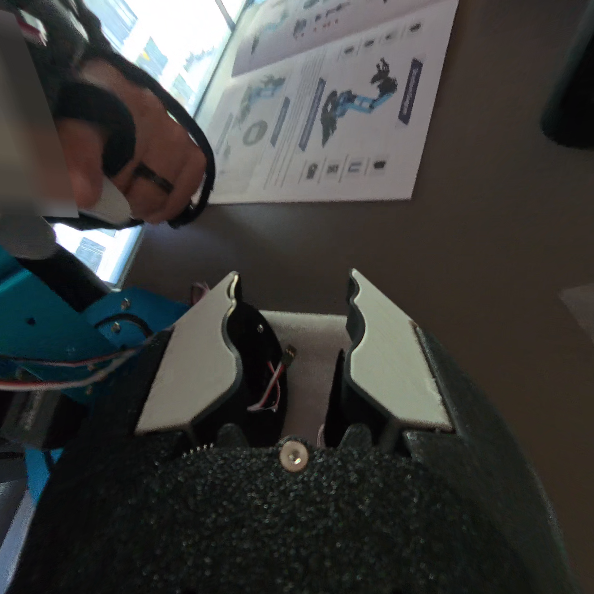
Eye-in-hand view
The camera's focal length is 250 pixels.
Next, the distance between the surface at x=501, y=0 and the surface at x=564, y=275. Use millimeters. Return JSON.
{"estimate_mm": 240}
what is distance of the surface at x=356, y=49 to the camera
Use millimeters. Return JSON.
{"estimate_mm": 257}
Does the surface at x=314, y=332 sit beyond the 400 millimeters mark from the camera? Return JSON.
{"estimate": false}
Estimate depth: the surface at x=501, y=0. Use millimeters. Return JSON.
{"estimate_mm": 202}
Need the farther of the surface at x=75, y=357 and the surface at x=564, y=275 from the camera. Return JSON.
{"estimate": "surface at x=564, y=275"}
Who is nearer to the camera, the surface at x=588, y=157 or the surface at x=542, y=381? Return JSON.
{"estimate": "surface at x=542, y=381"}
